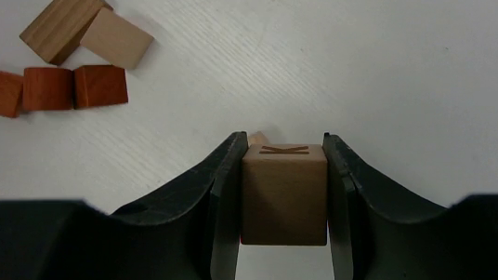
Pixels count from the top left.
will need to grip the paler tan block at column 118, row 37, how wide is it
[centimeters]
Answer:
3.8
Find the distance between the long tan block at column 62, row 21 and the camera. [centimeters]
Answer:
25.8
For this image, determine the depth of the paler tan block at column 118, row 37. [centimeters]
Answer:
24.4
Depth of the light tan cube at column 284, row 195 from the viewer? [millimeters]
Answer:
117
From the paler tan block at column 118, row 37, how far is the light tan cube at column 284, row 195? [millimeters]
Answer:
182
